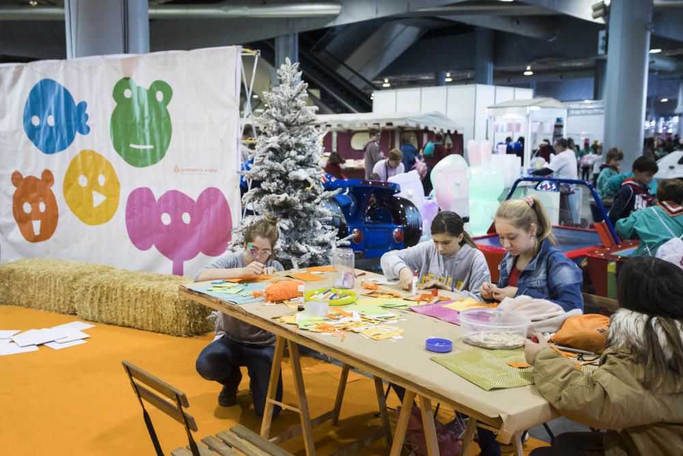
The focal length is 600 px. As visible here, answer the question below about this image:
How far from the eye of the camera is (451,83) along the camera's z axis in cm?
3559

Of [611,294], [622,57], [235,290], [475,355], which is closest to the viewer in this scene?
[475,355]

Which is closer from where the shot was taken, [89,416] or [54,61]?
[89,416]

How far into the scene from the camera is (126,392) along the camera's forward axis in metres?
4.15

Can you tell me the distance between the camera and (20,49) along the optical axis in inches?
825

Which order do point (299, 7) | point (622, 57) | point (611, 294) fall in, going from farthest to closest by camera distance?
point (299, 7)
point (622, 57)
point (611, 294)

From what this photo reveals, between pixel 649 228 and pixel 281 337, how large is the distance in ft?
11.2

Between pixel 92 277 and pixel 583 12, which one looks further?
pixel 583 12

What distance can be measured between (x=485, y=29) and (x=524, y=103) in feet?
38.8

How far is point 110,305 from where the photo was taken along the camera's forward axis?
225 inches

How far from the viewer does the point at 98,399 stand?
158 inches

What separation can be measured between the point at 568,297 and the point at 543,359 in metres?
1.01

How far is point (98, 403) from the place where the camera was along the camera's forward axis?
3.96m

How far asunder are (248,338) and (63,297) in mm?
3204

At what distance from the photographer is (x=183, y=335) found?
540 centimetres

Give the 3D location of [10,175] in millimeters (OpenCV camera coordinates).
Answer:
(-3964, -630, 7215)

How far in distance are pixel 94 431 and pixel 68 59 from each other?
5.35 meters

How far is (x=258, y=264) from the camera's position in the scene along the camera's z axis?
11.9ft

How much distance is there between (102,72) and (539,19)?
67.4 ft

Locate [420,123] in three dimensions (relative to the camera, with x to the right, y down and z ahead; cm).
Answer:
(178, -235, 1357)

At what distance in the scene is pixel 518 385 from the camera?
2.02m

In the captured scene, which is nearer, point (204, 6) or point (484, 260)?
point (484, 260)

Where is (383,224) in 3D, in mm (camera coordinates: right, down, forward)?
(543, -44, 7785)
